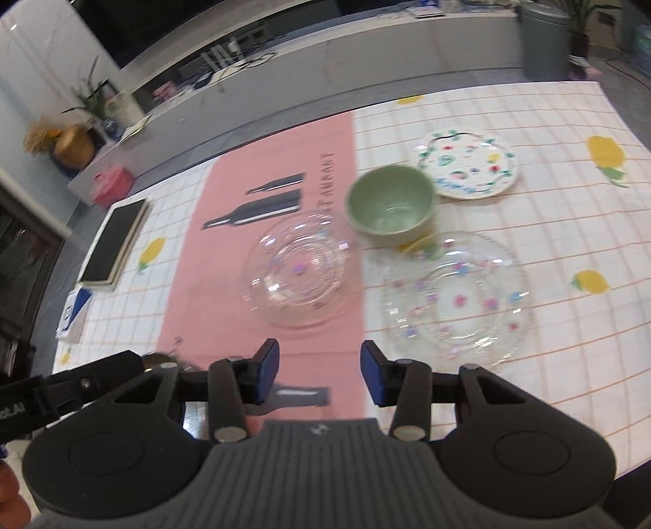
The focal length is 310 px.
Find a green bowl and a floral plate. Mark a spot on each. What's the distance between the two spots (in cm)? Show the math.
Green bowl: pixel (391, 204), depth ≈ 34.2 cm
Floral plate: pixel (468, 163), depth ≈ 34.5 cm
Offset in the image plane ≈ 12.7 cm
Depth offset = 34.5 - 34.2 = 0.3 cm
Total distance = sqrt(offset in the image plane^2 + depth offset^2) = sqrt(12.7^2 + 0.3^2) = 12.7 cm
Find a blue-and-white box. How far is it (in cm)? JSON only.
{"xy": [75, 313], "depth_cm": 47.9}
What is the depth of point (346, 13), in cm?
114.9
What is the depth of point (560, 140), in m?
0.31
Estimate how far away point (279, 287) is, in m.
0.36
